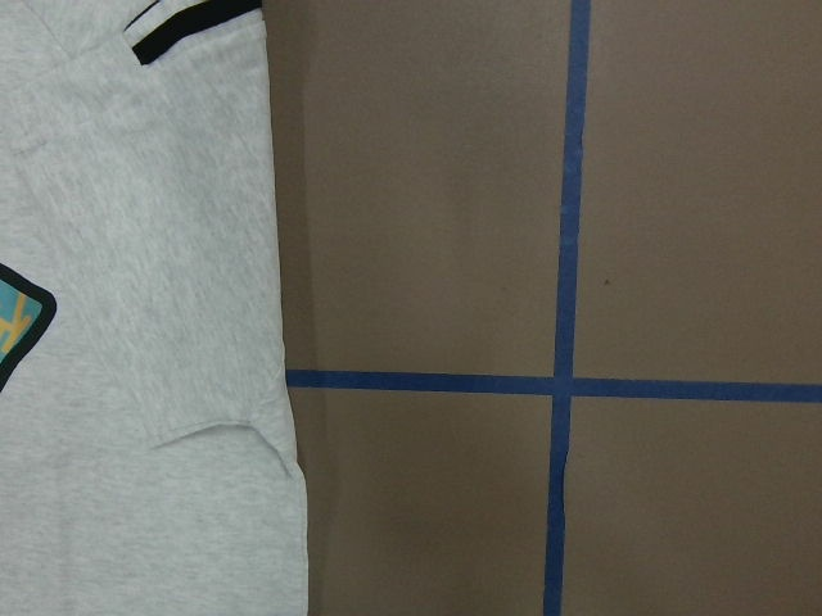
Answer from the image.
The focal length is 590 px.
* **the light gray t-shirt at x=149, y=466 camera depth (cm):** 33.5
